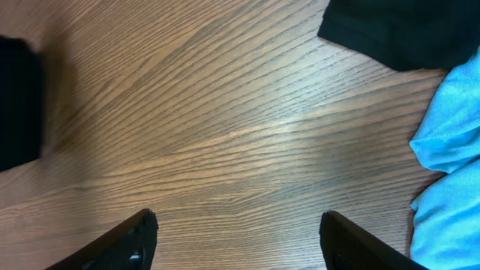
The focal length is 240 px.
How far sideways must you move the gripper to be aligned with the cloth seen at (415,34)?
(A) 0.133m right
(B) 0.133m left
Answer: A
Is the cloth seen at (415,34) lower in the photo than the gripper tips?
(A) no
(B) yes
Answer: A
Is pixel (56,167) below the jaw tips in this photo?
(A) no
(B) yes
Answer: A
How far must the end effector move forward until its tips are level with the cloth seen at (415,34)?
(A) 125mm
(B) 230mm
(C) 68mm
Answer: A
